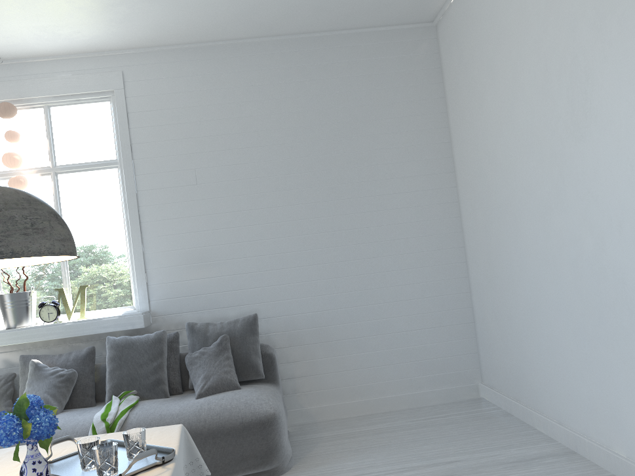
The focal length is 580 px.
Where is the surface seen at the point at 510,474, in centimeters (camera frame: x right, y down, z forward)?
(120, 148, 358)

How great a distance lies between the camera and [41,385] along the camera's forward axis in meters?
4.59

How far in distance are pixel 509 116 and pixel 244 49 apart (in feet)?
8.67

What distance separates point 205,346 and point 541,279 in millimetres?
2735

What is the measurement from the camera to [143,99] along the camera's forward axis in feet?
18.1

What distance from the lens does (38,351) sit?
17.4ft

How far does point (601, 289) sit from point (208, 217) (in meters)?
3.46

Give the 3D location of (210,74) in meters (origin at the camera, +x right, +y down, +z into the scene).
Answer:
(-1.02, -1.56, 5.58)

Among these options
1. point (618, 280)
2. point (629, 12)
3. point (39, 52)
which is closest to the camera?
point (629, 12)

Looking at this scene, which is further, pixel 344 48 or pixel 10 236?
pixel 344 48

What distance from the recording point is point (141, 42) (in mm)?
5394

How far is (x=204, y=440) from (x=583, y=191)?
296 centimetres

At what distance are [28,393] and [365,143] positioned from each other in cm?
365

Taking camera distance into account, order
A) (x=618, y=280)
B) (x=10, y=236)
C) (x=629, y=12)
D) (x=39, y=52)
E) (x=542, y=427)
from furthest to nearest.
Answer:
(x=39, y=52) > (x=542, y=427) > (x=618, y=280) > (x=629, y=12) > (x=10, y=236)

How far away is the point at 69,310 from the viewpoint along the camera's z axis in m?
5.22

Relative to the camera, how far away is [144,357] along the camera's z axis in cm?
475

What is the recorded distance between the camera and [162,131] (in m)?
5.50

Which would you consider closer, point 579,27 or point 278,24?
point 579,27

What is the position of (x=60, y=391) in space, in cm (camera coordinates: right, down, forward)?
(-205, 122, 460)

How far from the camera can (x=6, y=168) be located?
544 centimetres

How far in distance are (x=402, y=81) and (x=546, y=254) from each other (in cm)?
250

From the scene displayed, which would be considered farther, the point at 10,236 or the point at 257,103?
the point at 257,103

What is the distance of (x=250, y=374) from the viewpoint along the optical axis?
16.0 ft
